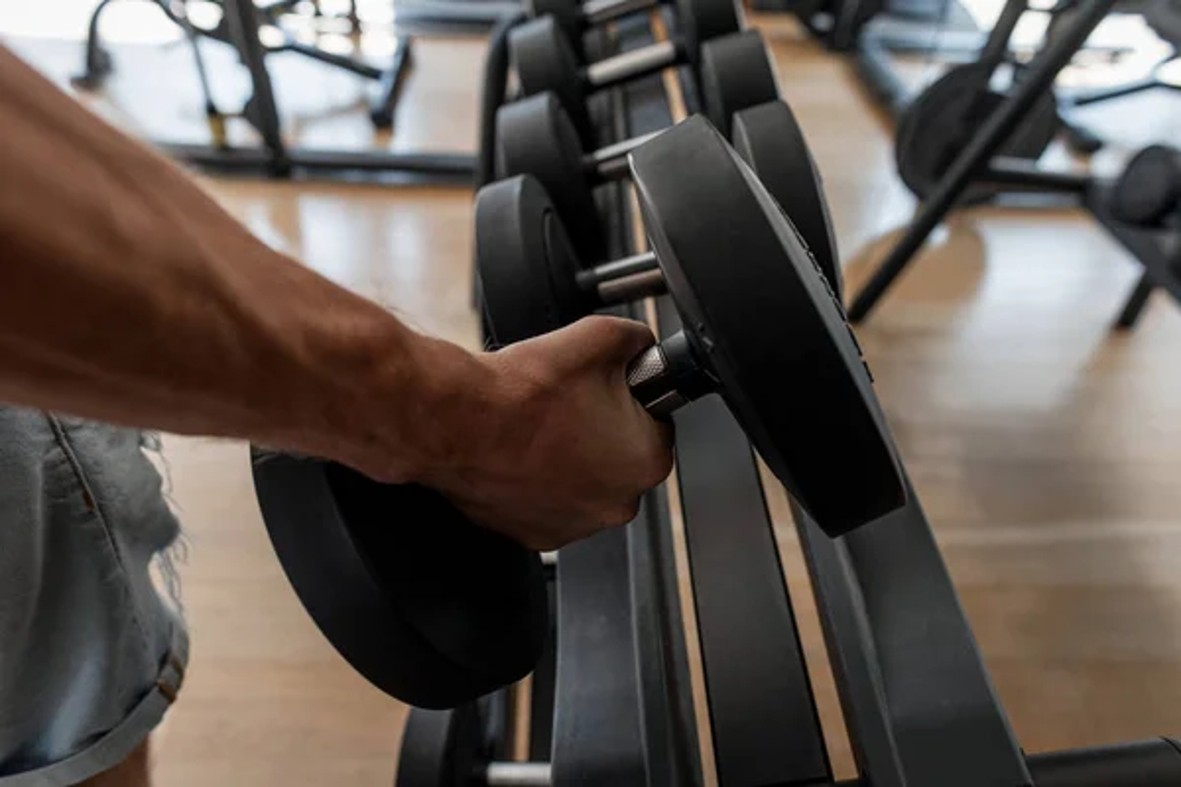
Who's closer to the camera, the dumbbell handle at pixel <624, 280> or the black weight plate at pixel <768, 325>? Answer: black weight plate
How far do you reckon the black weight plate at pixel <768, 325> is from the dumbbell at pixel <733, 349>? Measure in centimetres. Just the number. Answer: 1.8
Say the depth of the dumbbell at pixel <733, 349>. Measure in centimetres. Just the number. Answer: 50.1
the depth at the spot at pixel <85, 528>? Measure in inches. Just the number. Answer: 24.3
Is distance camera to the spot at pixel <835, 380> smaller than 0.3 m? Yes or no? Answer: no
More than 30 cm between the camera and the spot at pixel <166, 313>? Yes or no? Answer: yes
